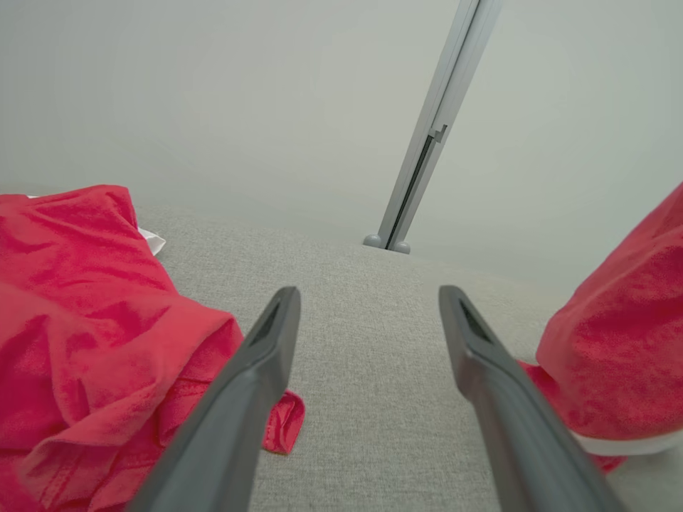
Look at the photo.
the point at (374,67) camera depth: 24.4 inches
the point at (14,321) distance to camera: 6.0 inches
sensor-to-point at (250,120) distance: 25.5 inches
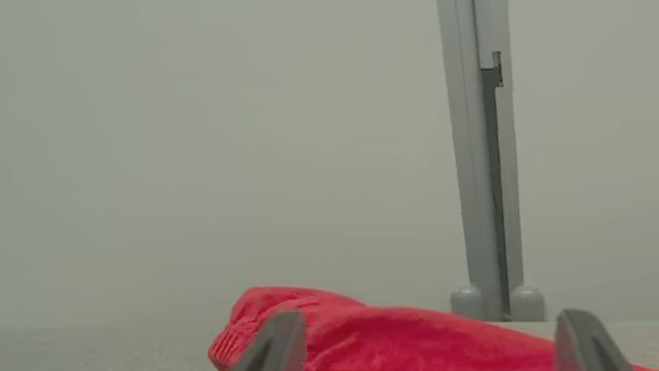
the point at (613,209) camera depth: 24.3 inches
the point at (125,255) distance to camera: 34.0 inches
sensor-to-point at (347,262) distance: 29.6 inches
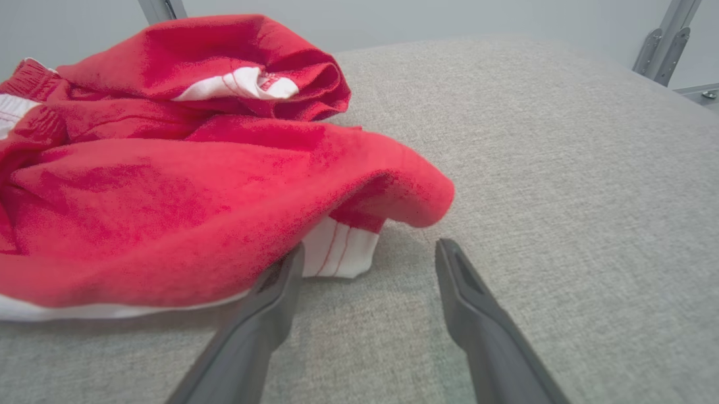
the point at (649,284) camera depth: 4.5 inches
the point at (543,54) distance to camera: 11.1 inches
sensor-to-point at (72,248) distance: 4.9 inches
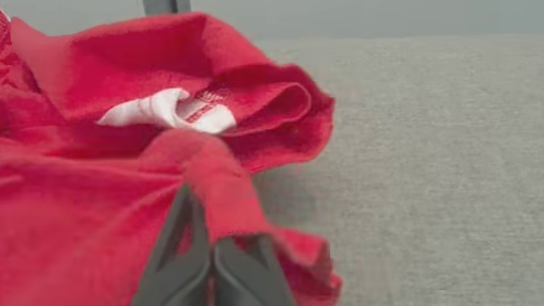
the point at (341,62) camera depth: 12.7 inches
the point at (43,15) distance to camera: 25.5 inches
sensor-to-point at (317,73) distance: 12.2 inches
